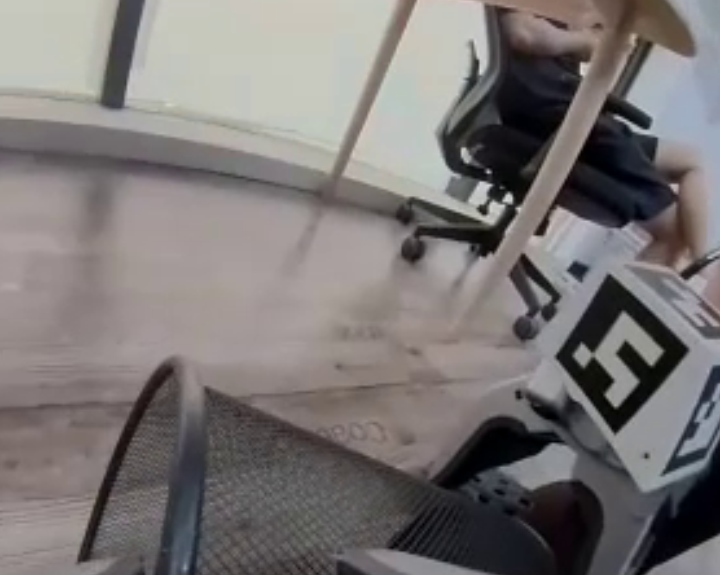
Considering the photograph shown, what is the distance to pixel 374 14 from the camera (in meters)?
1.349

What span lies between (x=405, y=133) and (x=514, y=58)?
674mm

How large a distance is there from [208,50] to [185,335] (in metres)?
1.096

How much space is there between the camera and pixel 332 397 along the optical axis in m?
0.522

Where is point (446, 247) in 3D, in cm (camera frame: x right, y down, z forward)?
(30.8, -14.4, 144.8)

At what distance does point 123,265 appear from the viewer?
1.775 ft

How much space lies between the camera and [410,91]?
158.6 centimetres

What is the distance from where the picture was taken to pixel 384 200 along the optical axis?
1.423 meters

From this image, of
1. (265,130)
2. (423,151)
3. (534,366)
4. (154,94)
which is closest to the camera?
(534,366)

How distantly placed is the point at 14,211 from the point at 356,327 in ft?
2.156

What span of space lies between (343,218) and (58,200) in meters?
0.769

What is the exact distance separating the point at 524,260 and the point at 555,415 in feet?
3.902

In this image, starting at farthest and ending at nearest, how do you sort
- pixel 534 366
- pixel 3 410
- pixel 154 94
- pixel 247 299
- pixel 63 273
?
pixel 154 94 → pixel 534 366 → pixel 247 299 → pixel 63 273 → pixel 3 410

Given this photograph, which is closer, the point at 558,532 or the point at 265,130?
the point at 558,532

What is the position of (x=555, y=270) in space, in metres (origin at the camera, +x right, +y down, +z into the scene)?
(0.923, -0.097, 1.882)

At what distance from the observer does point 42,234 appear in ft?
1.676

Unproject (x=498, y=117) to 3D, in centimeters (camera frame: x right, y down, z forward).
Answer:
(39.7, -47.5, 111.6)

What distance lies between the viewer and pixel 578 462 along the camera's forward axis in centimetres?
20.2

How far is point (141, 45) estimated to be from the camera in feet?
3.331

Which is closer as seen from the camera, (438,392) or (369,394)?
(369,394)

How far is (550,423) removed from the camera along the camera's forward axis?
0.738 feet

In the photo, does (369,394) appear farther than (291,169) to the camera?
No

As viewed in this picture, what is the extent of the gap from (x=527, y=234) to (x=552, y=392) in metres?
0.650
